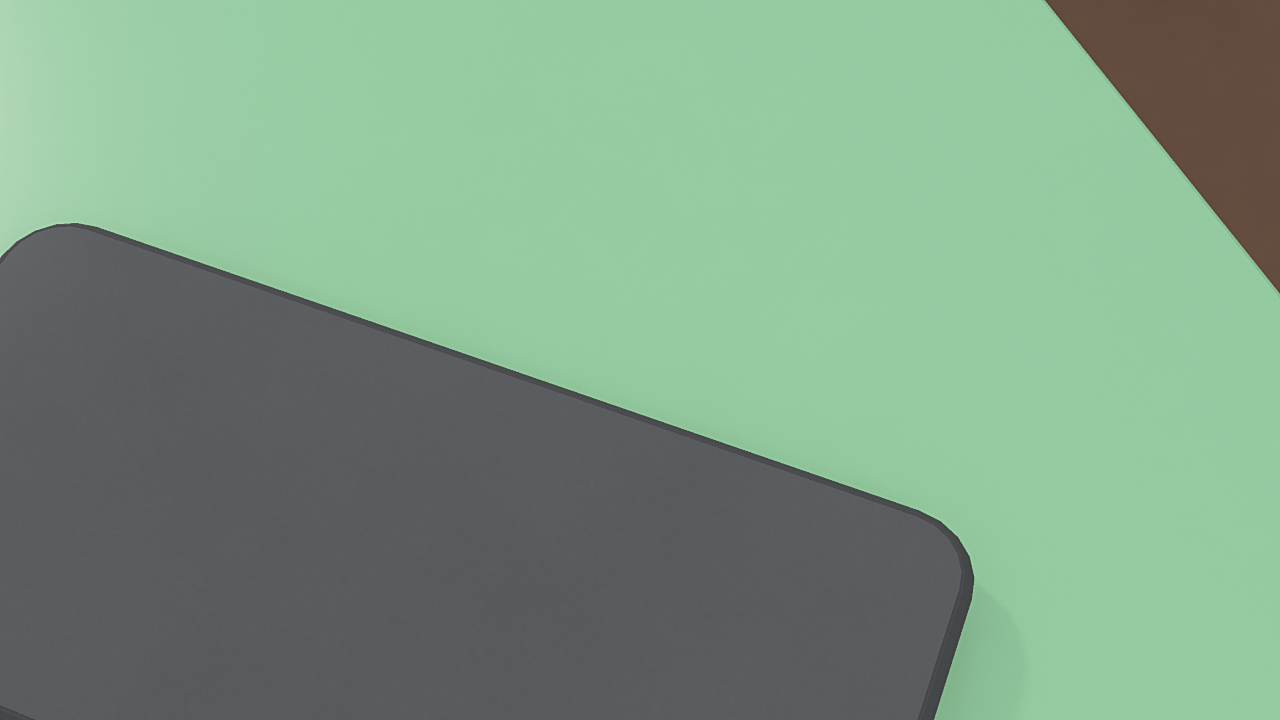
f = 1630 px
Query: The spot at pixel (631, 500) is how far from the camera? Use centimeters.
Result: 22.0 cm.
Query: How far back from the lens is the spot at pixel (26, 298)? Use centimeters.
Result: 23.8 cm.
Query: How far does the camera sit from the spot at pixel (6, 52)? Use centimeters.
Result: 27.6 cm.
